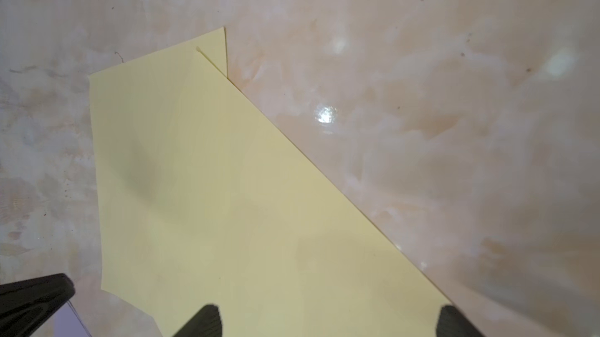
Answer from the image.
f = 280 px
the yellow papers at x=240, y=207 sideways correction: 54 millimeters left
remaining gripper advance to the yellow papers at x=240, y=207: 76 millimeters
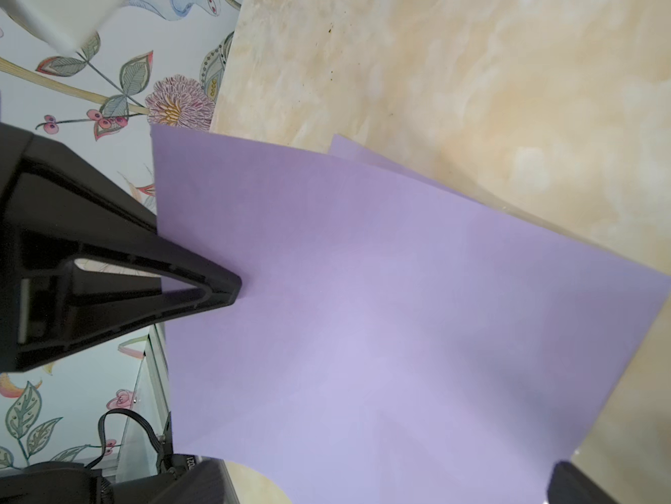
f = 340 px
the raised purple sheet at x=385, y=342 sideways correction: 2 millimeters left
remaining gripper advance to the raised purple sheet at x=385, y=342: 81 millimeters
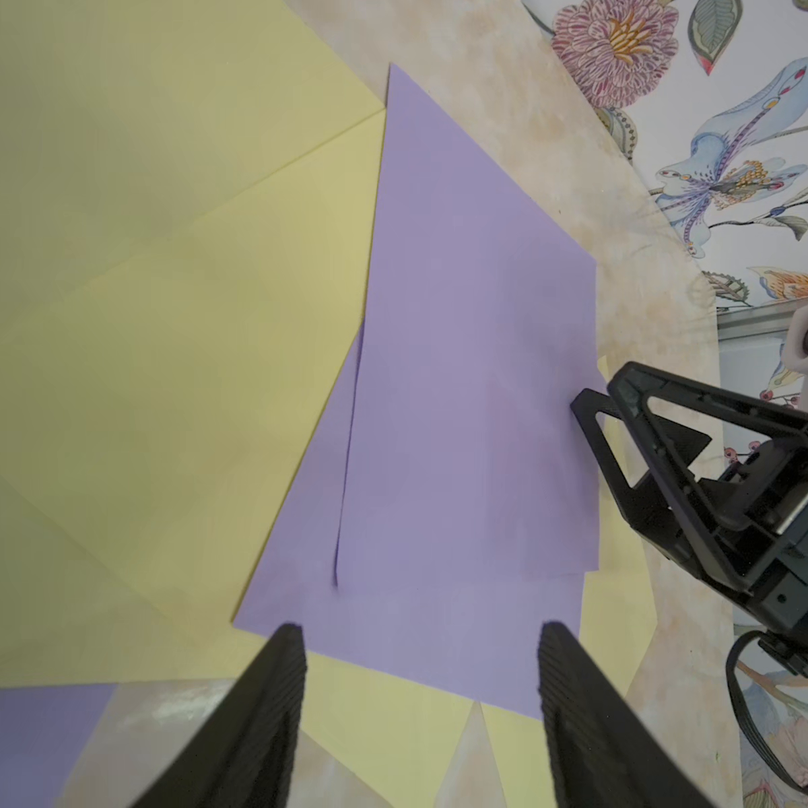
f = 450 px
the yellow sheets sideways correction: 79 millimeters left
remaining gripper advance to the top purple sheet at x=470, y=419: 118 millimeters
